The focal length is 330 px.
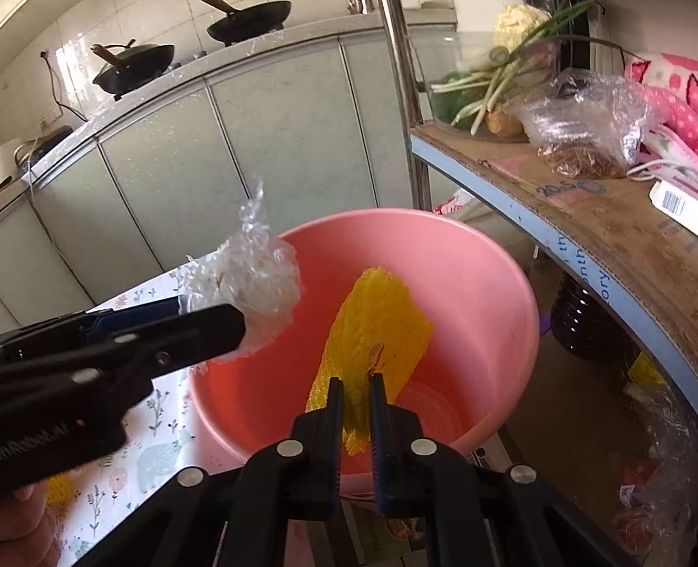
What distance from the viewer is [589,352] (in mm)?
490

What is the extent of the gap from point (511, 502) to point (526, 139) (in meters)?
0.427

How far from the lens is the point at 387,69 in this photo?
0.829 meters

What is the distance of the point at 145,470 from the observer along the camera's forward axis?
6.70 inches

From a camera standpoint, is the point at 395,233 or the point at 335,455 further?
the point at 395,233

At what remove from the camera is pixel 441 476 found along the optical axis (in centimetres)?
6.4

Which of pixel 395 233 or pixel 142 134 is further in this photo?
pixel 142 134

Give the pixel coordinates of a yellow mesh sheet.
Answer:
(375, 323)

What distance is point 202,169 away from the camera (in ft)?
2.915

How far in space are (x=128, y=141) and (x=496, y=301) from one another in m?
1.054

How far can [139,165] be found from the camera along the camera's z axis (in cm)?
81.3

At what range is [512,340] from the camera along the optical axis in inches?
7.25

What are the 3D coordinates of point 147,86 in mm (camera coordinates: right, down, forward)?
(-581, -579, 673)

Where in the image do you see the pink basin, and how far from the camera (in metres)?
(491, 292), 0.223 metres

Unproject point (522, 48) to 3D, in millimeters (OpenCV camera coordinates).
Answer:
(208, -293, 276)

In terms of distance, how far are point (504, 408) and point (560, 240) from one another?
0.642 feet

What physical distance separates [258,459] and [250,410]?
0.161m

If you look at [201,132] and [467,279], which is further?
[201,132]

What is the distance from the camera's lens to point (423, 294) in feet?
0.980
